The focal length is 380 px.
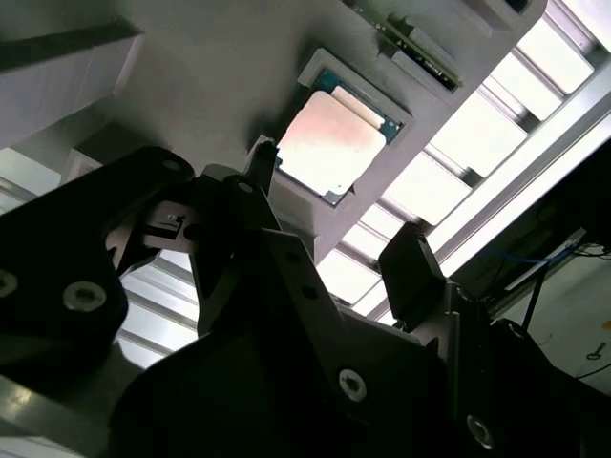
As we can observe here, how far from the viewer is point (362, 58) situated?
0.571ft

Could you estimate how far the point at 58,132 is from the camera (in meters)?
0.196

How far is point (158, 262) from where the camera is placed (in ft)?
0.814

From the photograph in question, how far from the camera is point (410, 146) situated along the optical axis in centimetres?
19.6

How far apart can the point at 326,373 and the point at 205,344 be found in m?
0.023

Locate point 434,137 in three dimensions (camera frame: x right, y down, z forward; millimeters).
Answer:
(70, -48, 201)

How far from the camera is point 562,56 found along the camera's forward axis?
179mm

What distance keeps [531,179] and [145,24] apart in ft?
0.703

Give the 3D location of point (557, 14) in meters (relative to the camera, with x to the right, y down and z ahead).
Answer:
(0.115, -0.097, 0.170)

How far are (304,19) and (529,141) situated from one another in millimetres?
134

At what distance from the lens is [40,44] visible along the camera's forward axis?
117mm

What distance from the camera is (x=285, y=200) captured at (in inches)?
8.48

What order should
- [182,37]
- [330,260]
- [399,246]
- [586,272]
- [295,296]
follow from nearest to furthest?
1. [295,296]
2. [399,246]
3. [182,37]
4. [330,260]
5. [586,272]

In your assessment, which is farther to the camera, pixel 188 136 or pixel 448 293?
pixel 188 136

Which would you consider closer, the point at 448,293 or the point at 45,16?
the point at 448,293

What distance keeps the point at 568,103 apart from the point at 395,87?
91 mm

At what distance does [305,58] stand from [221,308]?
0.415ft

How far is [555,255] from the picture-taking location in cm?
94.1

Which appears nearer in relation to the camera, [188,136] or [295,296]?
[295,296]

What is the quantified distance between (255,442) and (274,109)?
0.160 meters

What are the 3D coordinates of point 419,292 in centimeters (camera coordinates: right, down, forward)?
(3.8, 2.1, 12.4)

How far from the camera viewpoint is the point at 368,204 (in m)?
0.216

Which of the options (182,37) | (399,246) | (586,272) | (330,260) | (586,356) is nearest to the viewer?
(399,246)
